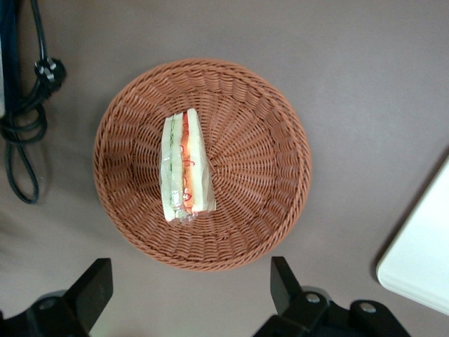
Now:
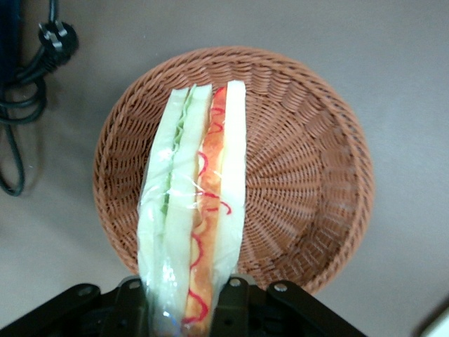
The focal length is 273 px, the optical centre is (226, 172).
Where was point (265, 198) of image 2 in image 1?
[232, 172]
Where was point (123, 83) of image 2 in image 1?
[106, 99]
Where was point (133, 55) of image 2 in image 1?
[111, 75]
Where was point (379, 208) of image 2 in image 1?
[325, 168]
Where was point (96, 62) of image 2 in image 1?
[82, 85]
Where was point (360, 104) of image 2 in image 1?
[295, 87]
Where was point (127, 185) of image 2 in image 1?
[122, 179]
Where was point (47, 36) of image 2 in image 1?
[41, 71]
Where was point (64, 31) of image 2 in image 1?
[54, 65]
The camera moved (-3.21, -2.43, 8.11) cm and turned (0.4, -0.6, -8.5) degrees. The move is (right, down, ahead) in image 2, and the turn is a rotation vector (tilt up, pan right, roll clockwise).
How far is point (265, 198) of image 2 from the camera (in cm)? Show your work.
In image 1: (232, 172)
Lens distortion: small
Corrected for the turn = (232, 172) rotated by (-0.4, 0.6, 8.5) degrees = (235, 175)
Disparity in x = 235 − 265 = -30 px
Pixels from centre = 235 − 226 = 9 px
Depth = (focal length × move right − pixels from centre × move ahead) ÷ disparity = (273 × (-3.21) − 9 × 8.11) ÷ (-30) = (-876.33 − 72.99) ÷ (-30) = -949.32 ÷ (-30) = 31.6 cm
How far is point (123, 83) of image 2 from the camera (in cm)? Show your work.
In image 1: (106, 99)
Lens distortion: small
Corrected for the turn = (106, 99) rotated by (-0.4, 0.6, 8.5) degrees = (121, 85)
Disparity in x = 121 − 123 = -2 px, too small to triangulate
Depth ≈ 32.3 cm
